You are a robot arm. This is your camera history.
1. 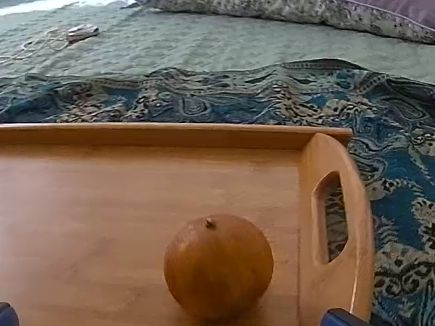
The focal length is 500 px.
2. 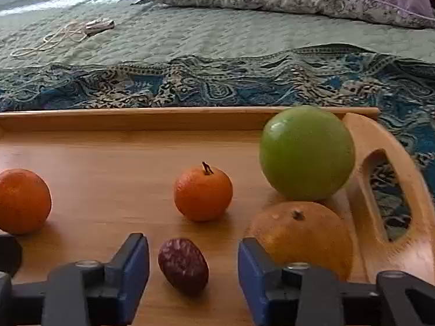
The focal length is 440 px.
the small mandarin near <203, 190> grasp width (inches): 1.3
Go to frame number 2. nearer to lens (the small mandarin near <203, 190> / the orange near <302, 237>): orange
